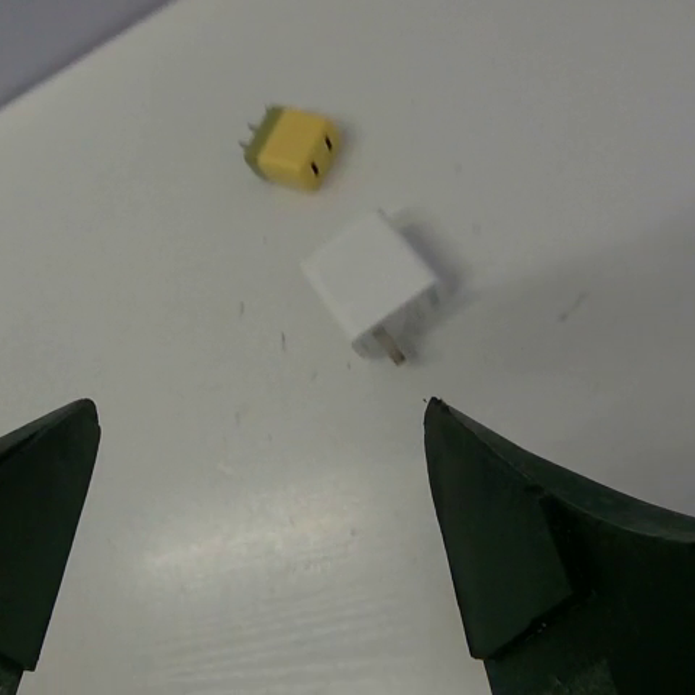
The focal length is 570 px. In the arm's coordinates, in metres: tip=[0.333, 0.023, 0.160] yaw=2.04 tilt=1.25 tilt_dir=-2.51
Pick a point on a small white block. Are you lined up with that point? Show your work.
Small white block: pixel (371, 278)
Going straight down, the gripper lands at: (404, 476)
Error right in the picture: about -0.003 m
Error up in the picture: about 0.094 m
Picture right, in the arm's axes = (cos(yaw), sin(yaw)) = (cos(2.04), sin(2.04)) = (-0.452, 0.892)
Picture up, in the arm's axes = (-sin(yaw), cos(yaw)) = (-0.892, -0.452)
Move = error right * picture right + error up * picture up = -0.003 * (-0.452, 0.892) + 0.094 * (-0.892, -0.452) = (-0.082, -0.045) m
New position = tip + move = (0.333, 0.023) + (-0.082, -0.045) = (0.251, -0.022) m
Length of the move = sqrt((-0.082)^2 + (-0.045)^2) = 0.094 m
Lined up (within 0.02 m)? 0.094 >= 0.02, so no
